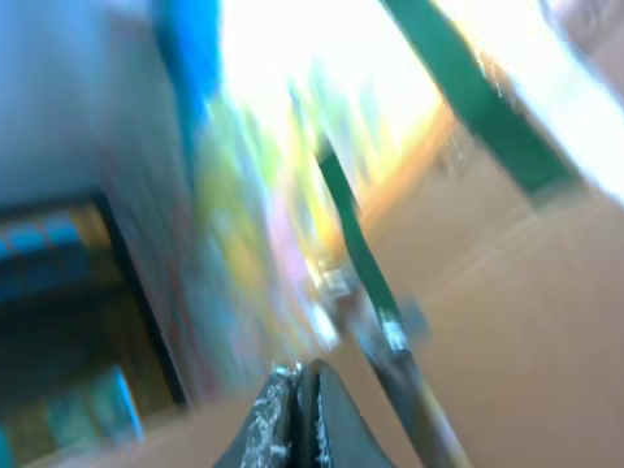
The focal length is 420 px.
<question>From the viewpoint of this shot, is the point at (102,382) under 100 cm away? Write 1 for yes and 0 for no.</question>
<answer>0</answer>
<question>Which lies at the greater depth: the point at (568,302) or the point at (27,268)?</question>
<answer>The point at (27,268).</answer>
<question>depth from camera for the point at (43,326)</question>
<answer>About 233 cm.</answer>
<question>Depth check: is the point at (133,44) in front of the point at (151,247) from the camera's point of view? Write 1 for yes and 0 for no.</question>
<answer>1</answer>
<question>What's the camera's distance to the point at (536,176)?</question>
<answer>About 38 cm.</answer>
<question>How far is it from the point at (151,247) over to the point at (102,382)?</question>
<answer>About 88 cm.</answer>
